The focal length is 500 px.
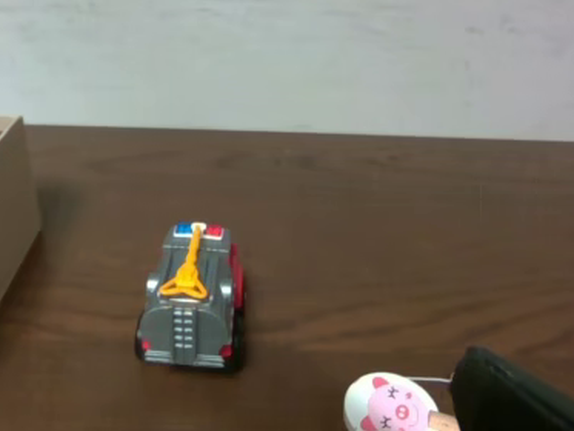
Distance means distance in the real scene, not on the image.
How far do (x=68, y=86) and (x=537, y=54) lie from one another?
54.8cm

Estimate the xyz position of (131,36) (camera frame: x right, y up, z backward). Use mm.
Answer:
(-176, 203, -540)

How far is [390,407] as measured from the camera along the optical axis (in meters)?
0.280

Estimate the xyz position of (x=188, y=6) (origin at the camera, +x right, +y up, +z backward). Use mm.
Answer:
(-109, 230, -533)

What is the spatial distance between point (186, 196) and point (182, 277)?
21.4 centimetres

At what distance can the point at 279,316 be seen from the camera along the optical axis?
350mm

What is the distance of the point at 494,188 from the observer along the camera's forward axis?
545 mm

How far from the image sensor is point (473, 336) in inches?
14.03

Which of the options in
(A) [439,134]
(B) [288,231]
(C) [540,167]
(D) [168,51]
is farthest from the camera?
(A) [439,134]

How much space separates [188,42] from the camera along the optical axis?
55.4 cm

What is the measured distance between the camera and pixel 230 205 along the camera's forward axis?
0.467m

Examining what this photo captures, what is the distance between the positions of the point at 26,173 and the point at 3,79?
0.246 m

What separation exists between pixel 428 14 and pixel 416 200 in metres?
0.220

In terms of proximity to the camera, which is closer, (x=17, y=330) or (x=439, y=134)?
(x=17, y=330)

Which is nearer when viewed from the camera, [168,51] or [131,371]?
[131,371]

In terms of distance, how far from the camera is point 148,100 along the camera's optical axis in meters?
0.585

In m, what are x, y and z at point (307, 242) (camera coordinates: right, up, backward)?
(0.015, -0.023, -0.430)

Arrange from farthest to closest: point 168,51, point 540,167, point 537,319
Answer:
point 540,167, point 168,51, point 537,319

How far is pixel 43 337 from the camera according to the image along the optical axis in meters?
0.308

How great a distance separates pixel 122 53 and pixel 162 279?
37.0 cm

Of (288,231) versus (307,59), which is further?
(307,59)

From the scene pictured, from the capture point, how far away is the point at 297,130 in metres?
0.631

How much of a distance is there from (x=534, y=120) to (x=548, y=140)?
36mm
